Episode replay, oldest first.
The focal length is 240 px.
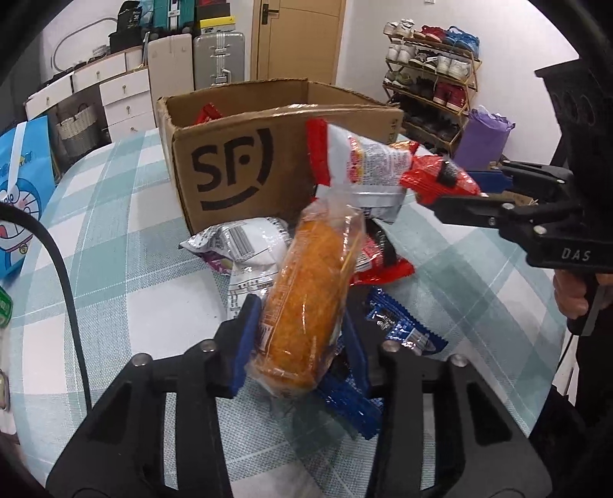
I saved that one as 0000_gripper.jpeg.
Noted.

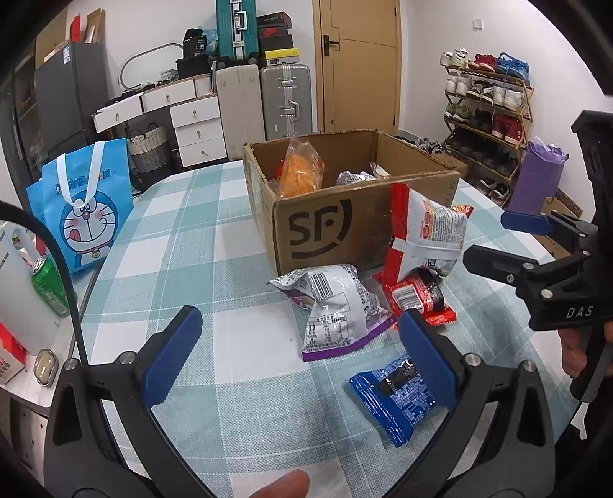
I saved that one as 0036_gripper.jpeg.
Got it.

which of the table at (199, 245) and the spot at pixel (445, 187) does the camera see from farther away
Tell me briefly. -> It would be the table at (199, 245).
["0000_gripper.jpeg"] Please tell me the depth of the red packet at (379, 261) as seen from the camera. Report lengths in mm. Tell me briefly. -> It's 193 mm away.
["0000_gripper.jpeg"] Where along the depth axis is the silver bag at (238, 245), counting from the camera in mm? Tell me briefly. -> 170 mm.
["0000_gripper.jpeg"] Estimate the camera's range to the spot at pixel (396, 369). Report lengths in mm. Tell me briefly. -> Depth: 62 mm.
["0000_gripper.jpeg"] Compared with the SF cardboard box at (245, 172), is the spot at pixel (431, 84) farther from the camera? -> Yes.
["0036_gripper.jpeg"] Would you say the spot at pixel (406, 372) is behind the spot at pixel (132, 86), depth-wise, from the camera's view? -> No.
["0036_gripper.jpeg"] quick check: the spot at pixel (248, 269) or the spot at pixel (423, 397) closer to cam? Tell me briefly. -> Looks like the spot at pixel (423, 397).
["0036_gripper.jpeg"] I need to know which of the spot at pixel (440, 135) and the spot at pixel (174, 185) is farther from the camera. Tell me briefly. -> My answer is the spot at pixel (440, 135).
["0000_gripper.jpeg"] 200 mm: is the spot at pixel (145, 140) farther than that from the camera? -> Yes.
